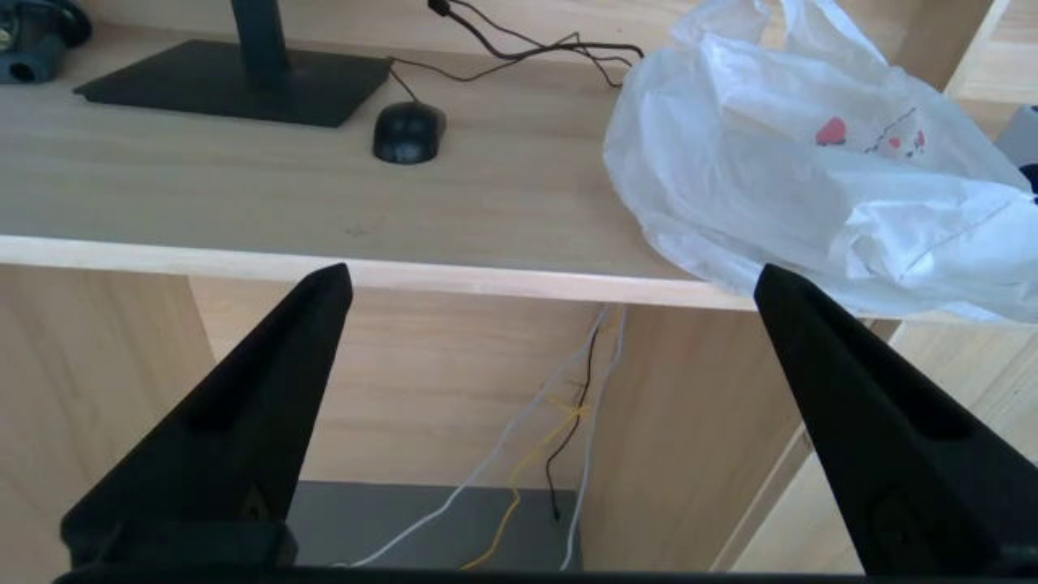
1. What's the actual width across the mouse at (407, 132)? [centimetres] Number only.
5.1
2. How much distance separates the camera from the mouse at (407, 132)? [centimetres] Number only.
39.2
